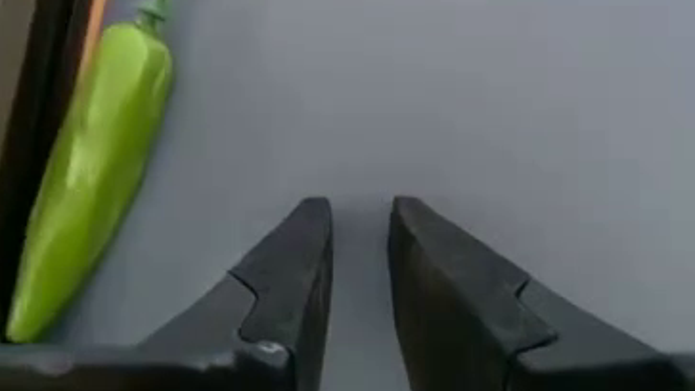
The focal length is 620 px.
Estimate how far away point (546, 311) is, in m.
0.064
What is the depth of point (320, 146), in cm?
10.7
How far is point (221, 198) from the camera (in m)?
0.107
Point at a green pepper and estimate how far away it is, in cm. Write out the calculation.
Pixel: (108, 133)
Edges: (58, 136), (143, 166)
Span in pixels = √((143 − 58)² + (166 − 136)²) = 90 px
True span ≈ 1.4 cm
Distance from the camera = focal length × true span ÷ span in pixels = 620 × 1.4 ÷ 90 = 9.6 cm
